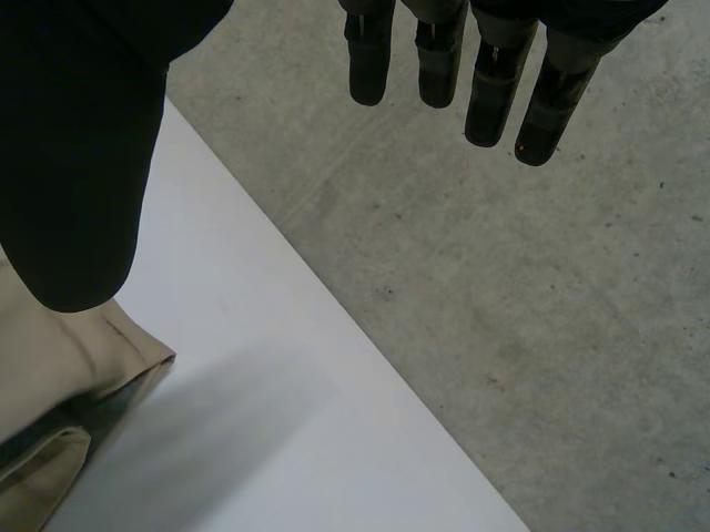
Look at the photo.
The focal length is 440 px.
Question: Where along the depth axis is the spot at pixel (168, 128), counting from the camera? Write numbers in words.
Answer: seventy-two centimetres

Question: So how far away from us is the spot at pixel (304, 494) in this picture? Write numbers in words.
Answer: thirty-eight centimetres

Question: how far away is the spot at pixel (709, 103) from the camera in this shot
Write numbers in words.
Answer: fifty-two centimetres

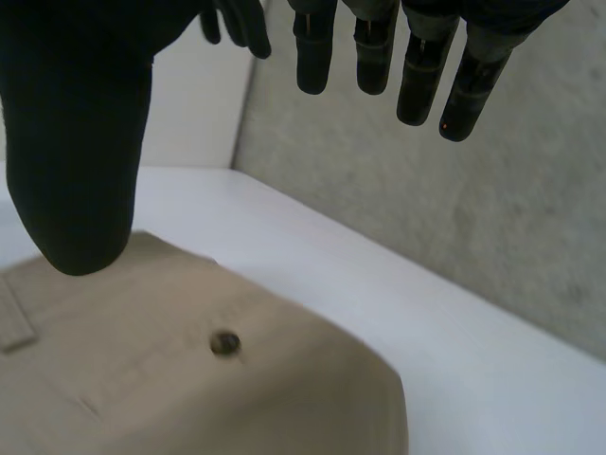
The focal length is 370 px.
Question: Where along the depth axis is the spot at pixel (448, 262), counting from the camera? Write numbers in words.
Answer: sixty-four centimetres

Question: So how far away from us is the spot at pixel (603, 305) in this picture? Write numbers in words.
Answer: fifty centimetres

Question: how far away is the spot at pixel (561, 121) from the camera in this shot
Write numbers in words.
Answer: fifty-two centimetres

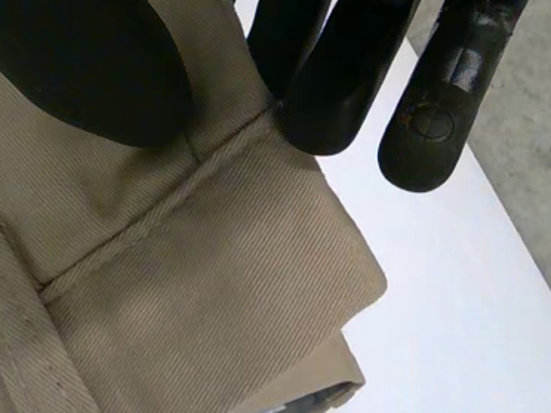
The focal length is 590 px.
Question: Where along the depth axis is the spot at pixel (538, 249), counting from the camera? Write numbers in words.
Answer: sixty-seven centimetres

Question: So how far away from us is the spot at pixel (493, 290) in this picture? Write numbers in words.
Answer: fifty-six centimetres

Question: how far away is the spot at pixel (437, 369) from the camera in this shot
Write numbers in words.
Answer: forty-one centimetres

